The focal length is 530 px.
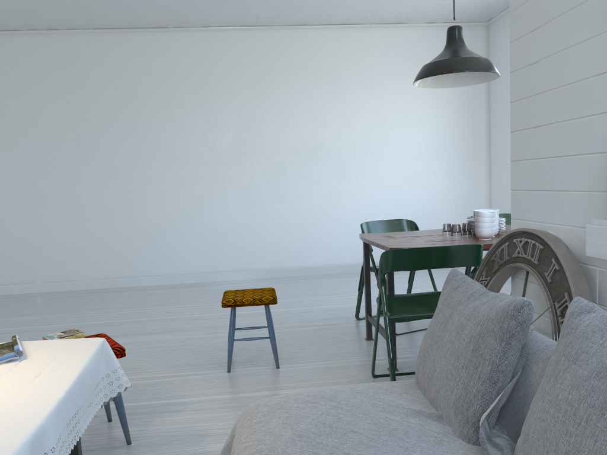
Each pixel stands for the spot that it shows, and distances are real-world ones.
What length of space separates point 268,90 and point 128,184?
2.45m

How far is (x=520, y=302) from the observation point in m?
1.68

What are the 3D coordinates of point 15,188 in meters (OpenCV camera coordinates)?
(-4.08, -0.69, 7.46)

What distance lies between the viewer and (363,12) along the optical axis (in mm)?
7175

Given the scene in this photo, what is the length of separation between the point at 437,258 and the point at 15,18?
21.3 feet

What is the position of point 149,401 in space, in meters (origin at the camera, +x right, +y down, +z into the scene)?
(-1.02, 1.09, 3.49)

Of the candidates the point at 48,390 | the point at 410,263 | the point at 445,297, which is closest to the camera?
the point at 48,390

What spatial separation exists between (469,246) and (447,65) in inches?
58.2

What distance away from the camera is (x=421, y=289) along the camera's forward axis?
6.60 metres

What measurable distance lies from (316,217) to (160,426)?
5.12 metres

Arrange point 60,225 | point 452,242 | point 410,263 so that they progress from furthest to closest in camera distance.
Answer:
point 60,225 → point 452,242 → point 410,263

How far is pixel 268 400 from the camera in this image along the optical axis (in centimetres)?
223

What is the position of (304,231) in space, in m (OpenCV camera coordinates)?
(0.02, -0.08, 7.93)

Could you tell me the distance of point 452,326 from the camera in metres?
1.95

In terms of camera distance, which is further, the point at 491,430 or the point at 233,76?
the point at 233,76

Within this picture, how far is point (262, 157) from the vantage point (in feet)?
25.5

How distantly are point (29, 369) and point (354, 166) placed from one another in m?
6.31

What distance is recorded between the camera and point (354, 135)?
25.8 ft

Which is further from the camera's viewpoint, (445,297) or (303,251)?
(303,251)

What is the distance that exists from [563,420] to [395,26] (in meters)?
7.38

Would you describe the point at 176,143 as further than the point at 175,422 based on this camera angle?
Yes

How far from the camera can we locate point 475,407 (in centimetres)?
171

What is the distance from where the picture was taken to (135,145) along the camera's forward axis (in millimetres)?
7561
